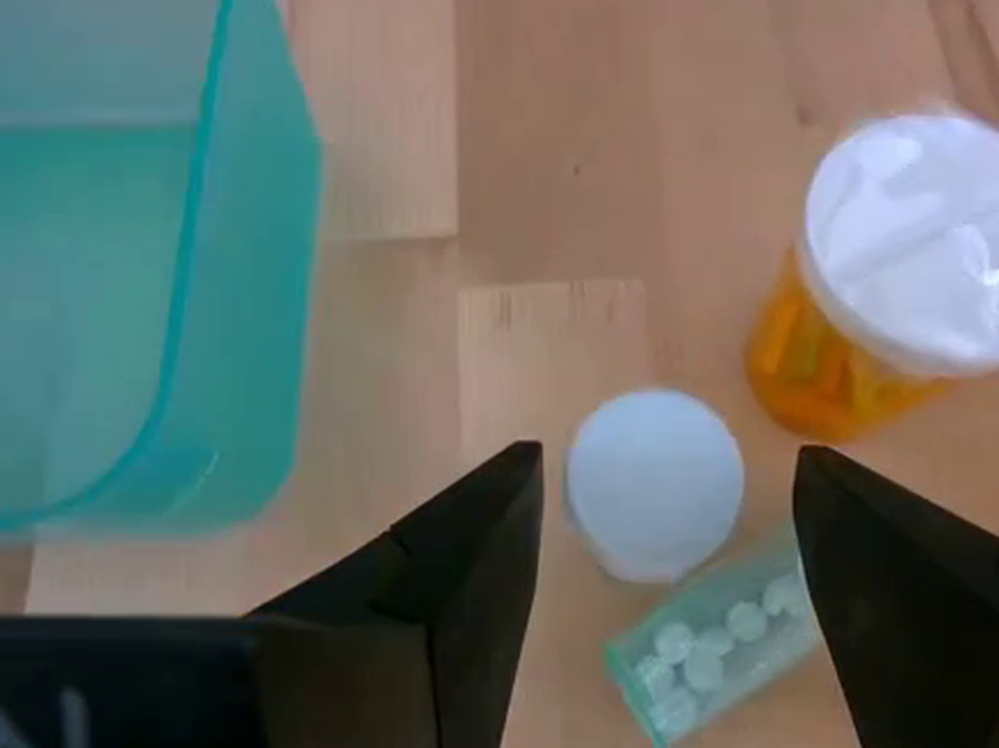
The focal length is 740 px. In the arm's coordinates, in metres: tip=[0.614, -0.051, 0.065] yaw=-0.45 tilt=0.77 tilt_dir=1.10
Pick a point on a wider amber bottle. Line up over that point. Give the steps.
Wider amber bottle: at (906, 279)
Spot straight below the gripper: (672, 482)
Gap right in the image: about 0.038 m
Gap up in the image: about 0.030 m
Image right, in the arm's axes = (cos(yaw), sin(yaw)) = (cos(-0.45), sin(-0.45)) = (0.900, -0.435)
Image up, in the arm's axes = (-sin(yaw), cos(yaw)) = (0.435, 0.900)
Move = gap right * image right + gap up * image up = 0.038 * (0.900, -0.435) + 0.030 * (0.435, 0.900) = (0.047, 0.010) m
Goal = tip + move = (0.614, -0.051) + (0.047, 0.010) = (0.661, -0.041) m
Length of the move = sqrt(0.047^2 + 0.010^2) = 0.048 m
Lined up to begin with (within 0.02 m)? 0.048 >= 0.02, so no
